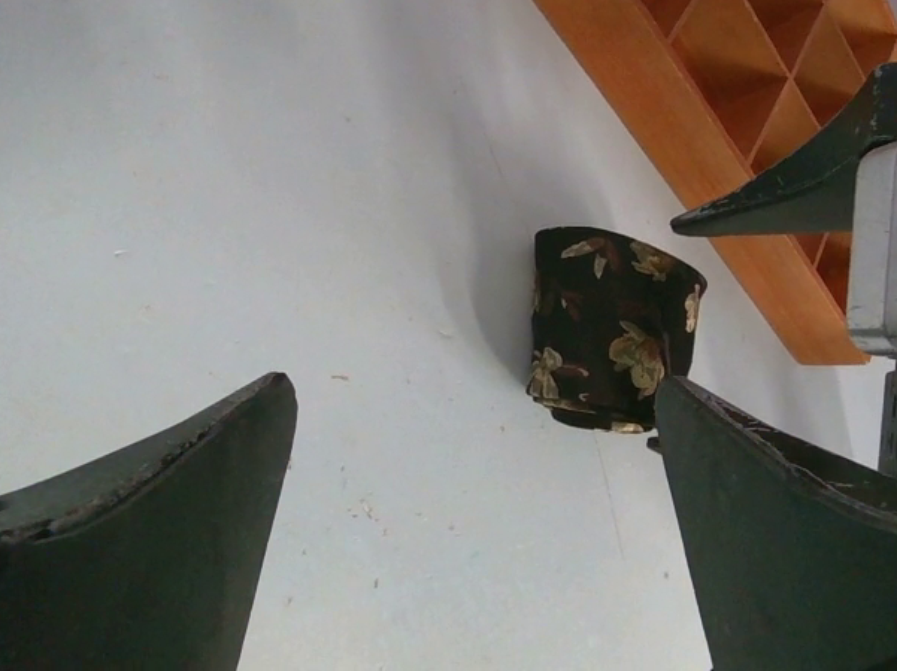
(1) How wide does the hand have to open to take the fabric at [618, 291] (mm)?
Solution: Maybe 73 millimeters.
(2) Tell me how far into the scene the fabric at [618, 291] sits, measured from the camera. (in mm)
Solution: 265 millimeters or so.
